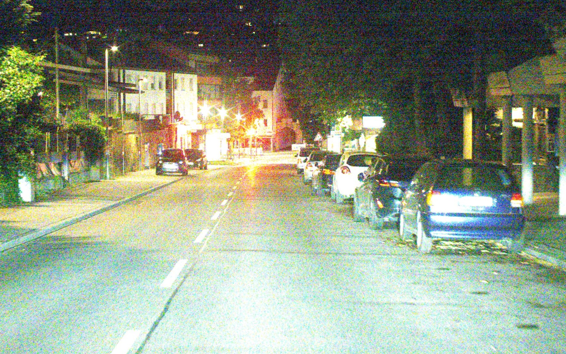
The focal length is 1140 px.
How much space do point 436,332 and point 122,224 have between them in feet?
46.9

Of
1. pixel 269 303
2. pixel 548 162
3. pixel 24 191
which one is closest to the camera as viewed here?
pixel 269 303

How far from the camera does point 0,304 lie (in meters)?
11.3

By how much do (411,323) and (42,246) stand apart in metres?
9.69

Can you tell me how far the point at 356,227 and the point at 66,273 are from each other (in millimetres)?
8868

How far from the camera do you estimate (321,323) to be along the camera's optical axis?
32.9ft

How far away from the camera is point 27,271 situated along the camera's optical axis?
14523 mm

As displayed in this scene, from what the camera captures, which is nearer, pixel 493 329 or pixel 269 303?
pixel 493 329

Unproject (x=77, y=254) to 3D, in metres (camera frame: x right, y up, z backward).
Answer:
(-3.03, -1.13, -16.82)

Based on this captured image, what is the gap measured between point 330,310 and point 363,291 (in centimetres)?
149

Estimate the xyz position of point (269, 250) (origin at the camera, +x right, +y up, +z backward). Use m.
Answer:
(-0.20, -1.08, -16.70)

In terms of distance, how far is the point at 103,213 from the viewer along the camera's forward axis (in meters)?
27.2

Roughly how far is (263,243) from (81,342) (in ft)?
30.7

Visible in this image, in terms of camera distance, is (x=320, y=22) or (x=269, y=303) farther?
(x=320, y=22)

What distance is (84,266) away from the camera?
14837 mm

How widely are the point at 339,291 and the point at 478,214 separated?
5.16 metres

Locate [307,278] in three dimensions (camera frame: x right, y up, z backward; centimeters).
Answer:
(29, -118, -1342)

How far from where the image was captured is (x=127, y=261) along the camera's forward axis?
15.4 meters

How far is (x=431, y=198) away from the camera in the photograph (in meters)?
16.9

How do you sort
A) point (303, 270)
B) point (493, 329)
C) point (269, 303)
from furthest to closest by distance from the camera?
point (303, 270)
point (269, 303)
point (493, 329)

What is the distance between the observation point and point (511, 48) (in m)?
30.3

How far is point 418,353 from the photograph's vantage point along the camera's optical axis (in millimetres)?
8500

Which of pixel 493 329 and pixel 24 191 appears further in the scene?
pixel 24 191
